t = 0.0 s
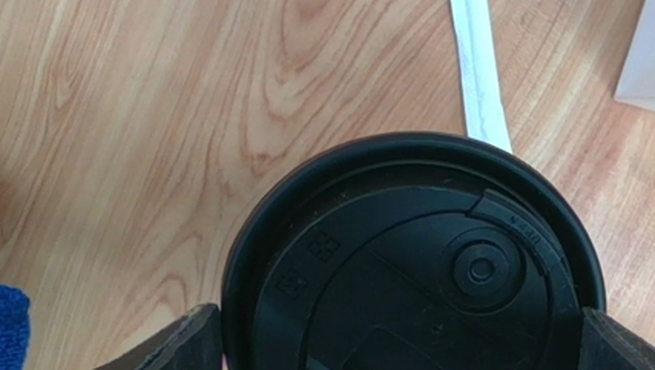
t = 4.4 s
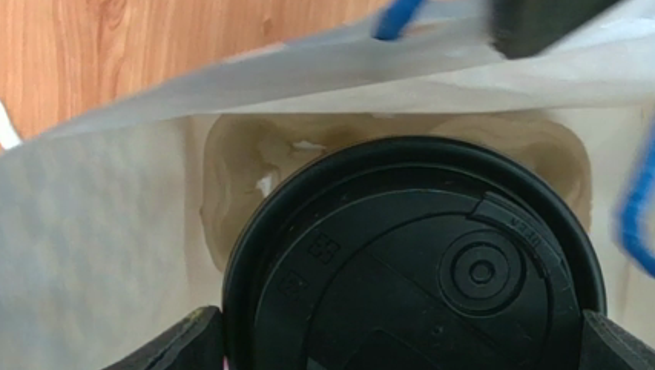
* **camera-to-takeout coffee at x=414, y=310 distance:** 0.134 m
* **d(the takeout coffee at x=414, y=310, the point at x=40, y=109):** 0.384 m
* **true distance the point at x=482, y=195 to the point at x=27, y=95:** 0.396 m
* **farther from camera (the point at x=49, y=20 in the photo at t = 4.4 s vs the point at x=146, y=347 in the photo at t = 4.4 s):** The point at x=49, y=20 in the photo at t = 4.4 s
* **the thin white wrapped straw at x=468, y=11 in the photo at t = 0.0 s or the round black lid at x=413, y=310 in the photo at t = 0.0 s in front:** The round black lid
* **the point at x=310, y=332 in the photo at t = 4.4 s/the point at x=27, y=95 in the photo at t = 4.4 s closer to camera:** The point at x=310, y=332 in the photo at t = 4.4 s
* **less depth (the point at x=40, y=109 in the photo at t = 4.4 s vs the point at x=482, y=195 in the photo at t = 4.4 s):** The point at x=482, y=195 in the photo at t = 4.4 s
